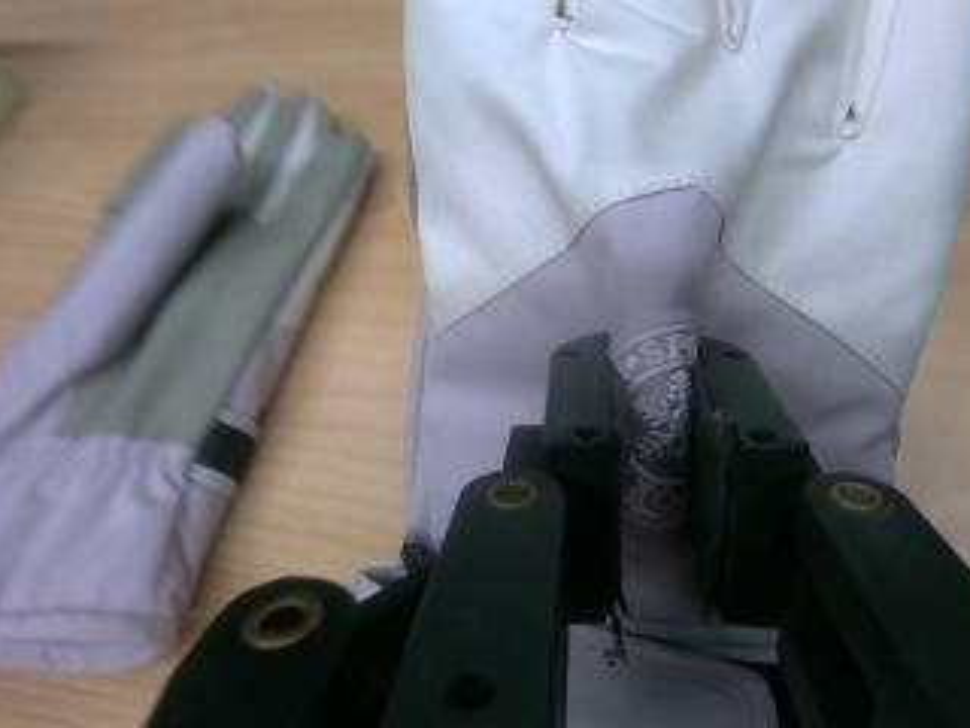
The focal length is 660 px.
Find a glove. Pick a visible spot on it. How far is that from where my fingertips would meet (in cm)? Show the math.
Where the fingertips would meet: at (633, 401), depth ≈ 11.2 cm
Glove: at (92, 462), depth ≈ 20.6 cm
Ahead = object depth − fingertip depth = 20.6 − 11.2 = 9.4 cm
Right of the fingertips ≈ -16.3 cm
Down from the fingertips ≈ 2.5 cm
Distance = √(ahead² + right² + down²) = √(9.4² + (-16.3)² + 2.5²) = 19.0 cm
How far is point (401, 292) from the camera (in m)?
0.26
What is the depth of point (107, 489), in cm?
20.1
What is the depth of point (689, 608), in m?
0.09
